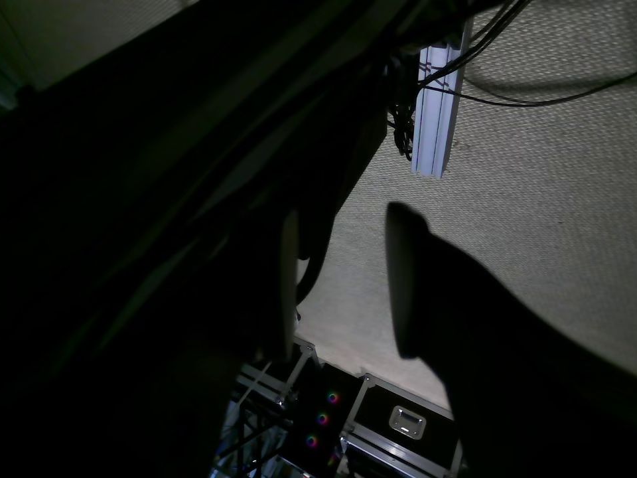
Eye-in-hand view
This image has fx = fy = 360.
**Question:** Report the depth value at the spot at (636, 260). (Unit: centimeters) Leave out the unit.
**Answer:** 64.1

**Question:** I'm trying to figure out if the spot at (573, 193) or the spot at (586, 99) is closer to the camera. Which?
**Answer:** spot at (586, 99)

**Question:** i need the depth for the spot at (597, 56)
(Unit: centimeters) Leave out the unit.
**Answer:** 46.2

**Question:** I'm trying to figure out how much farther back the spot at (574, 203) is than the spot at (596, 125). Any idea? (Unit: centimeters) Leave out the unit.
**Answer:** 10.0

